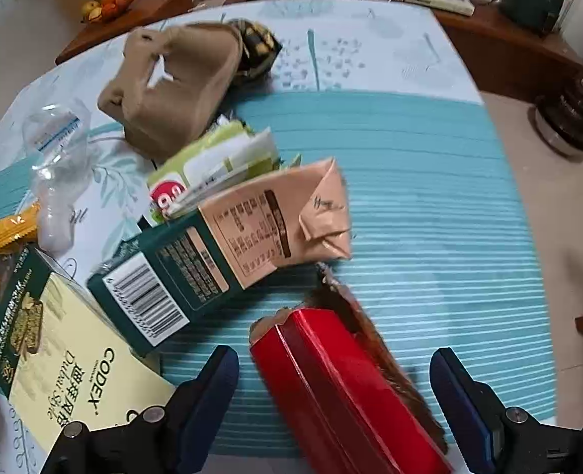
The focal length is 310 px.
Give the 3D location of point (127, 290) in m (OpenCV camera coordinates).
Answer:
(-0.063, 0.018, 0.105)

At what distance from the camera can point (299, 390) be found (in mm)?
104

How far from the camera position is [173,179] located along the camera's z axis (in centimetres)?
14.0

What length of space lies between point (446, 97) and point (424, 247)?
0.466 ft

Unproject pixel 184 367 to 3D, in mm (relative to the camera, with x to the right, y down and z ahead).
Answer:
(-57, 65, 142)

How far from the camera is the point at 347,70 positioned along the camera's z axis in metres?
0.226

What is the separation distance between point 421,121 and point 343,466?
8.49 inches

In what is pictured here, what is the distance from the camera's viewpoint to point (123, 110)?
158 mm

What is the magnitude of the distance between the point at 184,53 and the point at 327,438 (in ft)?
0.698

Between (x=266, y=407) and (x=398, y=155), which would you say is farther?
(x=398, y=155)

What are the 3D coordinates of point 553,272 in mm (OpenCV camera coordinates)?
(960, 106, 830)

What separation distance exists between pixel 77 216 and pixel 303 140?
0.173m

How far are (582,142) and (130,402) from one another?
172.1 centimetres

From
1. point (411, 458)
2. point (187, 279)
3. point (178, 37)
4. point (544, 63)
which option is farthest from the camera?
point (544, 63)

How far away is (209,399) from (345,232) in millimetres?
76

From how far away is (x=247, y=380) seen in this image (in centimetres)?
13.8

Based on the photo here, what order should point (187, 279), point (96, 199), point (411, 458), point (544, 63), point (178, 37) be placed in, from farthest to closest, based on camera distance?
point (544, 63), point (96, 199), point (178, 37), point (187, 279), point (411, 458)

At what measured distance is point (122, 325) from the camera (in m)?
0.107

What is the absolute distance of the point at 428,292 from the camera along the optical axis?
149 mm

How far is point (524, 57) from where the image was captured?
3.062 feet

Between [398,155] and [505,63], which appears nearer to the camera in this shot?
[398,155]

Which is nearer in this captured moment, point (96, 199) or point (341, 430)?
point (341, 430)

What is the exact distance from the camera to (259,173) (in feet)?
0.393
